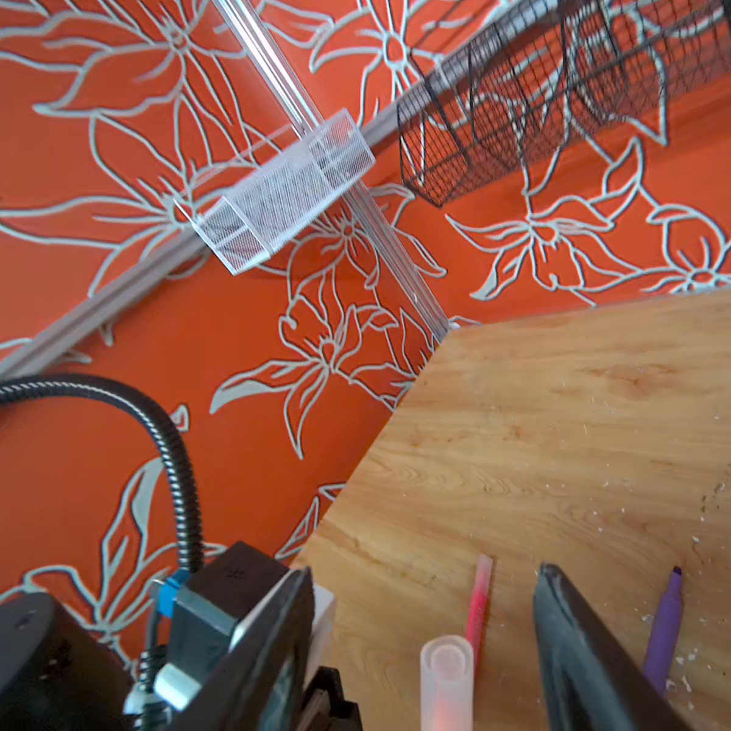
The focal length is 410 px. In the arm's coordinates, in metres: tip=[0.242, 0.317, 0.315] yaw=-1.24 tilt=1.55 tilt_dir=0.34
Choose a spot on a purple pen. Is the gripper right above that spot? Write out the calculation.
Purple pen: at (667, 620)
Spot straight below the gripper: below the image
Error right in the image ~ 0.024 m
Error up in the image ~ 0.127 m
Image right, in the arm's axes = (cos(yaw), sin(yaw)) = (cos(-1.24), sin(-1.24)) = (0.325, -0.946)
Image up, in the arm's axes = (-sin(yaw), cos(yaw)) = (0.946, 0.325)
Move = error right * image right + error up * image up = 0.024 * (0.325, -0.946) + 0.127 * (0.946, 0.325) = (0.128, 0.019) m
Target = tip + move = (0.242, 0.317) + (0.128, 0.019) = (0.370, 0.336) m
Distance to move = sqrt(0.128**2 + 0.019**2) = 0.129 m
Lined up (within 0.02 m)? 0.129 >= 0.02, so no
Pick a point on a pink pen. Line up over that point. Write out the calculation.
Pink pen: at (477, 613)
Spot straight below the gripper: below the image
Error right in the image ~ -0.133 m
Error up in the image ~ 0.182 m
Image right, in the arm's axes = (cos(yaw), sin(yaw)) = (cos(-1.24), sin(-1.24)) = (0.325, -0.946)
Image up, in the arm's axes = (-sin(yaw), cos(yaw)) = (0.946, 0.325)
Move = error right * image right + error up * image up = -0.133 * (0.325, -0.946) + 0.182 * (0.946, 0.325) = (0.129, 0.185) m
Target = tip + move = (0.242, 0.317) + (0.129, 0.185) = (0.371, 0.502) m
Distance to move = sqrt(0.129**2 + 0.185**2) = 0.226 m
Lined up before the move (within 0.02 m)? 0.226 >= 0.02, so no
